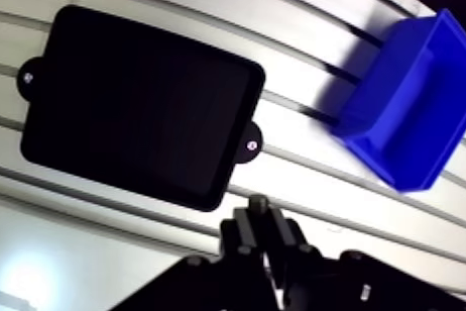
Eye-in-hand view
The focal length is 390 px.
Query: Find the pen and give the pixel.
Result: no pen in this image
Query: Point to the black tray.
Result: (x=137, y=106)
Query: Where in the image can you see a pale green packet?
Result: not in view
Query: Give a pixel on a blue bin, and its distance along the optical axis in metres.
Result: (x=414, y=101), 0.380 m
